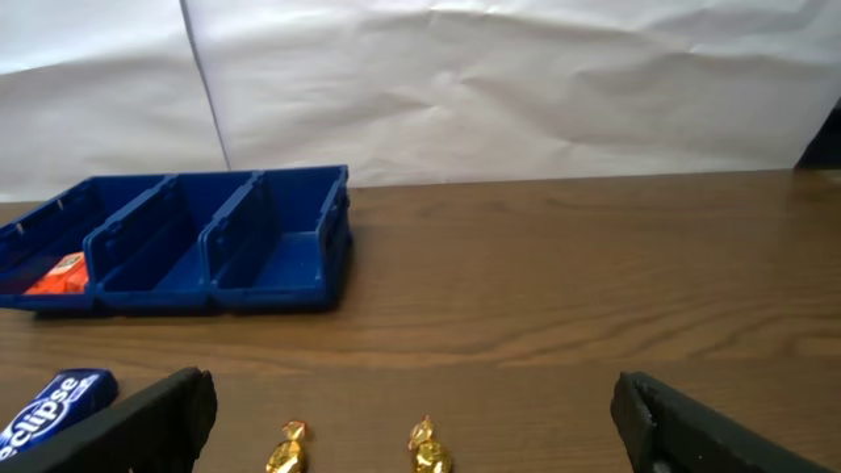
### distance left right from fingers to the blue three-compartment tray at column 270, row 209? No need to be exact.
About 16 cm left.

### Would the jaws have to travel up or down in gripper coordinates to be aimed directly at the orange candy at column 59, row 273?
Move down.

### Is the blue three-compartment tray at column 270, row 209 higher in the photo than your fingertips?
Yes.

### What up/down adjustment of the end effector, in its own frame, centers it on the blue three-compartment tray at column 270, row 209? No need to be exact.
It's 11 cm down in the gripper's frame.

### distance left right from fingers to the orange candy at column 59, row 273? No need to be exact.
About 33 cm left.

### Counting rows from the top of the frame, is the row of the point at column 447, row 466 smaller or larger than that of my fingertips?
The row number is larger for the point at column 447, row 466.

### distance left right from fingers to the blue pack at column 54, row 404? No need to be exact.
About 23 cm left.

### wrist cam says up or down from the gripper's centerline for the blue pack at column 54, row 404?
Down in the wrist-cam view.

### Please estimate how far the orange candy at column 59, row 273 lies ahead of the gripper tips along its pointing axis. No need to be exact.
The orange candy at column 59, row 273: 25 cm.

